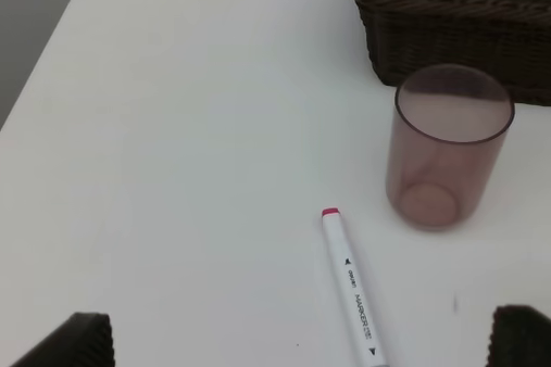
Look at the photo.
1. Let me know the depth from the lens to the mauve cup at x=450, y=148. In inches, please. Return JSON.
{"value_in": 13.5}
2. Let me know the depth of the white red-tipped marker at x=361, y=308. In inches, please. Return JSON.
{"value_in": 14.2}
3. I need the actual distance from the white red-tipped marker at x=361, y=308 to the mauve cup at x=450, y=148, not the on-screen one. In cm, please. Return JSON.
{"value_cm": 9.9}
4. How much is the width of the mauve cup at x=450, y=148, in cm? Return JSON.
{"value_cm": 5.9}
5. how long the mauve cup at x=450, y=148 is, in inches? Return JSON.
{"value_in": 4.0}
